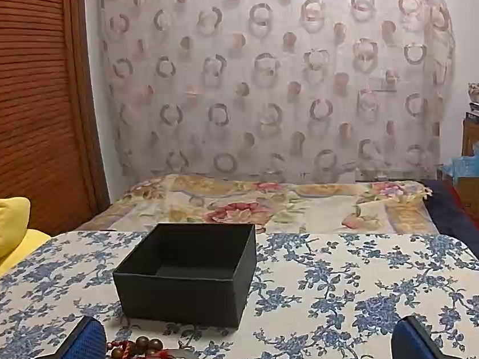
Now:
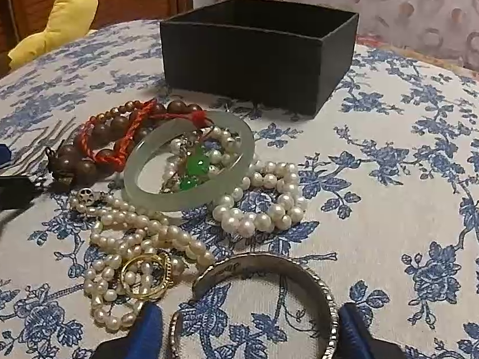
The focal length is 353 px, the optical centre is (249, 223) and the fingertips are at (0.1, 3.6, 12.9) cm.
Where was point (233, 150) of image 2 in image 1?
out of view
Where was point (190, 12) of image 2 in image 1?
[129, 257]
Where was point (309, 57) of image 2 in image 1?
[226, 292]
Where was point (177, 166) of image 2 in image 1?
out of view
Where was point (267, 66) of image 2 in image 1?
[197, 302]
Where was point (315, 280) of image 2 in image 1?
out of view
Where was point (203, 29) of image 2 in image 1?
[146, 280]
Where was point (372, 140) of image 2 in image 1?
[281, 336]
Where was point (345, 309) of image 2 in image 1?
out of view
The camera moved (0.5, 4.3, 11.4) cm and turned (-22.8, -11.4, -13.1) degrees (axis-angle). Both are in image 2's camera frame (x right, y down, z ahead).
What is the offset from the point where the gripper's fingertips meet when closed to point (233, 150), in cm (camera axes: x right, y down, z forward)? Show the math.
In image 1: out of view, so can't triangulate
Estimated depth ≈ 18.6 cm
Right of the camera = (x - centre x) × depth / focal length = (233 - 249) × 18.6 / 353 = -0.8 cm
Down from the camera = (y - centre y) × depth / focal length = (150 - 223) × 18.6 / 353 = -3.8 cm
Offset = (right, down, depth) - fingertips = (-0.8, -3.8, 18.6) - (0.1, 3.6, 12.9) = (-0.9, -7.4, 5.7) cm
Would the fingertips close on that exact spot? no
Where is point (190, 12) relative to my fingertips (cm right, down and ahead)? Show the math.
In image 1: (129, 257)
Lens distortion: too large to triangulate
Estimated depth ≈ 25.6 cm
Right of the camera ≈ -5.0 cm
Down from the camera ≈ -17.8 cm
Offset = (right, down, depth) - fingertips = (-5.0, -17.8, 25.6) - (0.1, 3.6, 12.9) = (-5.1, -21.4, 12.7) cm
Would the fingertips close on that exact spot? no
